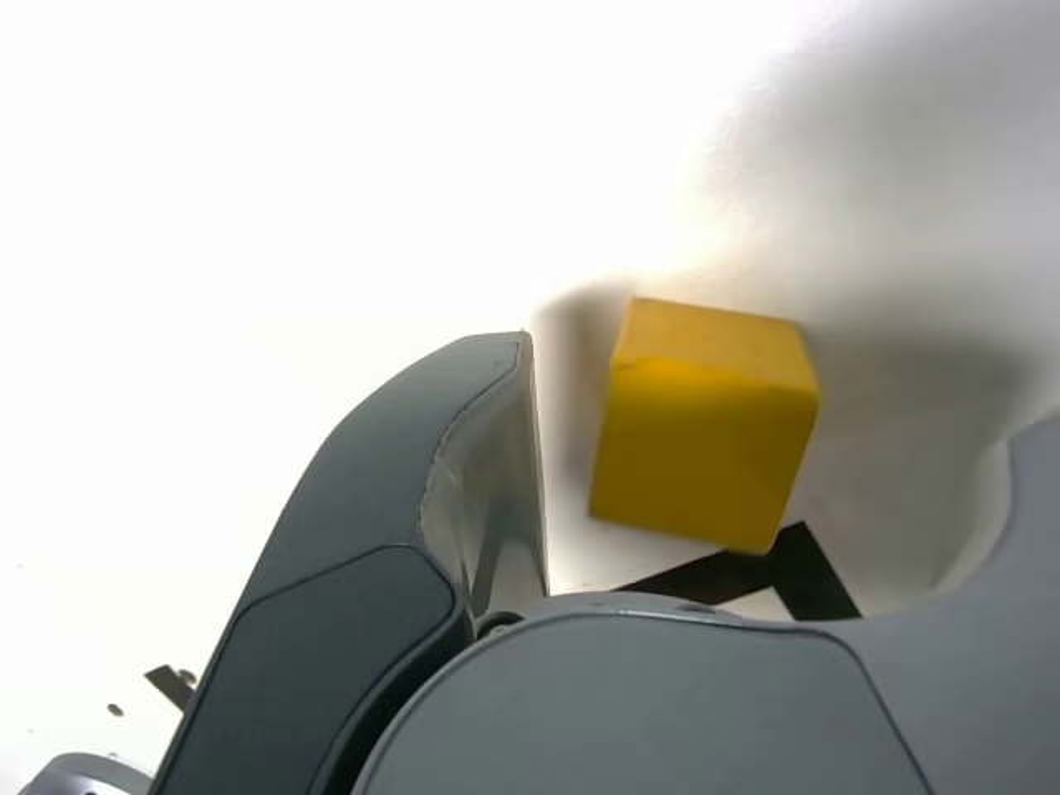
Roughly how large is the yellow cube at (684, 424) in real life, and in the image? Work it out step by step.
Physical span ≈ 3.9 cm
Edges: (605, 411), (807, 444)
Span in the image = sqrt((807 - 605)^2 + (444 - 411)^2) = 205 px
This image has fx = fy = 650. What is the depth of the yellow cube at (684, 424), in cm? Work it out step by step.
Depth = focal length * physical span / span in the image = 650 * 3.9 / 205 = 12.4 cm
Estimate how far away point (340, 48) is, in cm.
15.0
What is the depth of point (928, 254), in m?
0.141
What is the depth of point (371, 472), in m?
0.086
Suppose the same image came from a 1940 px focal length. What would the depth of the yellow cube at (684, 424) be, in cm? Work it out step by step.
Depth = focal length * physical span / span in the image = 1940 * 3.9 / 205 = 36.9 cm
